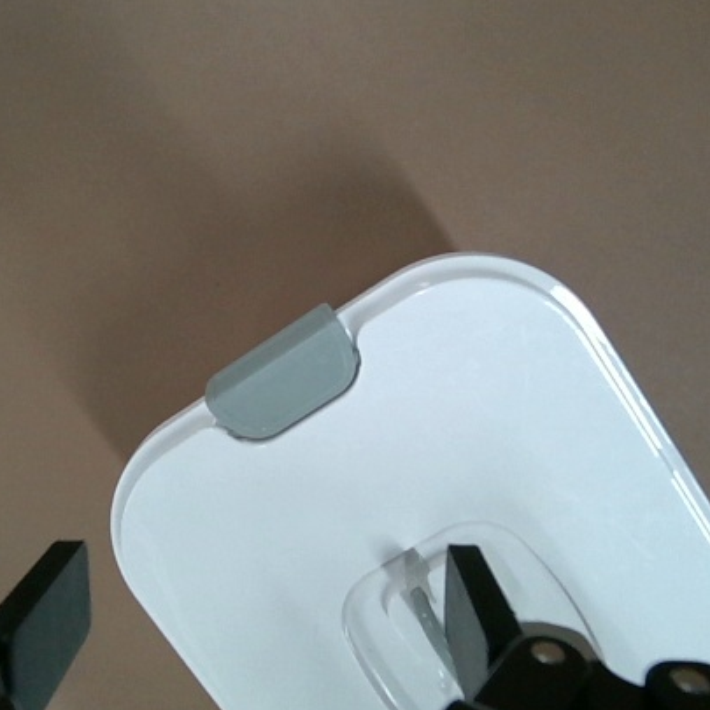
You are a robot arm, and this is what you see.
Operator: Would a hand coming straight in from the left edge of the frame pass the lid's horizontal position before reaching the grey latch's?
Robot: No.
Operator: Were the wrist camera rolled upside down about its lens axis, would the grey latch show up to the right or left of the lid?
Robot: Right.
